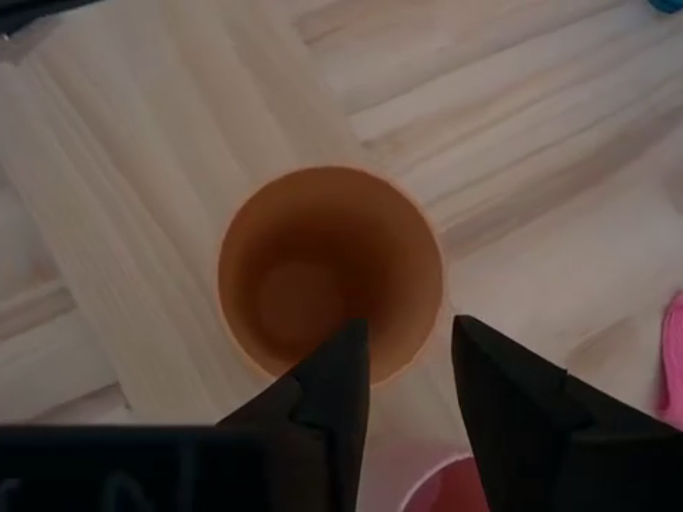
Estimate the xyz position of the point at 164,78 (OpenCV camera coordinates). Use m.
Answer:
(-0.111, -0.112, 0.297)

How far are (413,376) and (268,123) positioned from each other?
19.2cm

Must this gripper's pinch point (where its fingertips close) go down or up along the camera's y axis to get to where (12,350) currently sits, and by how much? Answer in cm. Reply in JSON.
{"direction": "down", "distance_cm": 3.8}

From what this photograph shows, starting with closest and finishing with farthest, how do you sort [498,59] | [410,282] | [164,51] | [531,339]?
[410,282]
[164,51]
[531,339]
[498,59]

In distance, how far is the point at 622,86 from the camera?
0.426 meters

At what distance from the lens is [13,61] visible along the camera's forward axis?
0.281 meters

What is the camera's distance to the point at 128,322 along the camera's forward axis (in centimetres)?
27.1

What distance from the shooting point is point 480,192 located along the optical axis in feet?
1.239

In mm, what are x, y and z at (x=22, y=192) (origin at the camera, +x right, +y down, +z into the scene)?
(-180, -36, 270)

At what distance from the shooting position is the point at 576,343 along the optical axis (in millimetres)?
374

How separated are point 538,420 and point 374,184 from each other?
0.420ft

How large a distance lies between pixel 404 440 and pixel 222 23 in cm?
29.9

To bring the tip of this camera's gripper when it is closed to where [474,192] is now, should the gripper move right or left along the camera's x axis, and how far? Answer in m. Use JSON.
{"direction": "right", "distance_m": 0.093}

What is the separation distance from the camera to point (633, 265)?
0.396 m

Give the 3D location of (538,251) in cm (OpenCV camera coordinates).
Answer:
(16.7, -0.4, 38.0)

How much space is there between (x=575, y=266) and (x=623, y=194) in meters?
0.090

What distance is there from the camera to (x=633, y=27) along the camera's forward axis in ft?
1.445

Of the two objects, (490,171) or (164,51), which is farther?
(490,171)

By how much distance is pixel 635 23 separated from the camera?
442mm

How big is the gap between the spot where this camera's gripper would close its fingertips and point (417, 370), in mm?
205

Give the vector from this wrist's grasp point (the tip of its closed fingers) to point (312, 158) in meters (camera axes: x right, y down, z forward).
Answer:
(-0.036, -0.085, 0.200)

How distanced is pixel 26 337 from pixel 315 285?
18.3cm

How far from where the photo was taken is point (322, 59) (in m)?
0.368

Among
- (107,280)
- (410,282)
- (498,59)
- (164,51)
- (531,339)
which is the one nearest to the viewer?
(410,282)

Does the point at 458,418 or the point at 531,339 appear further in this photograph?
the point at 531,339

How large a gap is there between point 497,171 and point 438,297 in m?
0.244

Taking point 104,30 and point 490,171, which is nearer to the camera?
point 104,30
